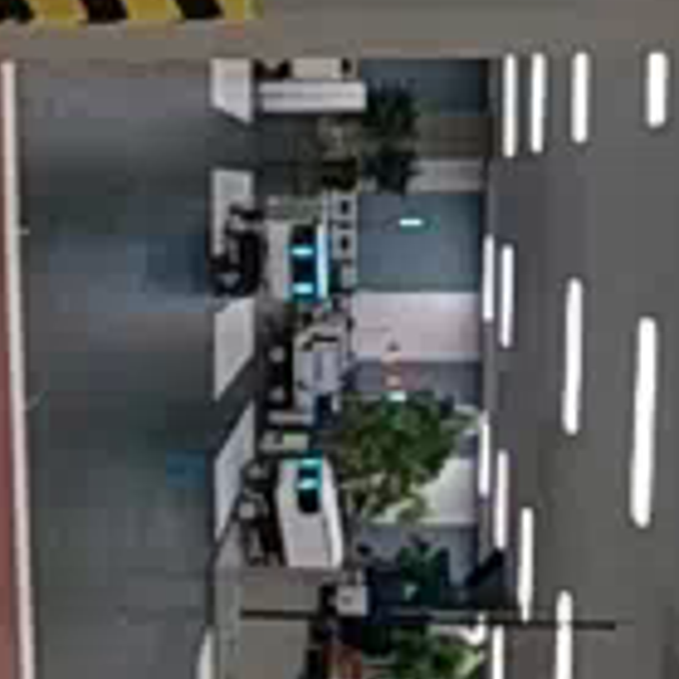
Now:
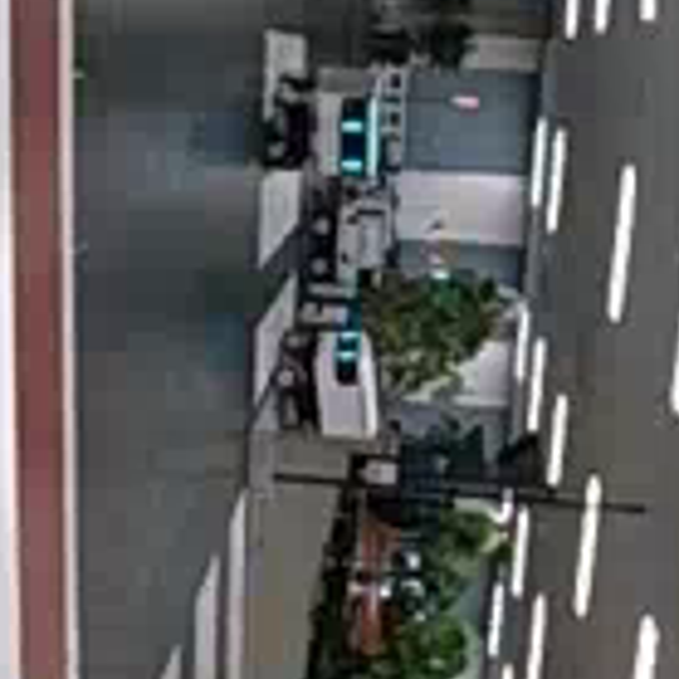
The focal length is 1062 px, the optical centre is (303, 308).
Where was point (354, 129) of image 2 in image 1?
[304, 255]
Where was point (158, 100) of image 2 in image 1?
[108, 240]
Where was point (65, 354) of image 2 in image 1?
[19, 506]
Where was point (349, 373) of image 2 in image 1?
[311, 501]
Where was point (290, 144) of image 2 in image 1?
[243, 272]
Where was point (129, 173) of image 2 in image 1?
[81, 314]
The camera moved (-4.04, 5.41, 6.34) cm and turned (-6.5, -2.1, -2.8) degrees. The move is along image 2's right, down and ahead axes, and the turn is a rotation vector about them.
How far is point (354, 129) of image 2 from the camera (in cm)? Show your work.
Same point in image 1: (304, 255)
Lens distortion: small
Without the rotation = (304, 255) rotated by (6.5, 2.1, 2.8) degrees = (349, 134)
Shift in x = 349 - 354 = -5 px, too small to triangulate
Depth ~ 676.5 cm
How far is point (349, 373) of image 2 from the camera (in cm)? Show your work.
Same point in image 1: (311, 501)
Lens distortion: small
Without the rotation = (311, 501) rotated by (6.5, 2.1, 2.8) degrees = (343, 380)
Shift in y = 380 - 373 = 7 px, too small to triangulate
Depth ~ 756.3 cm
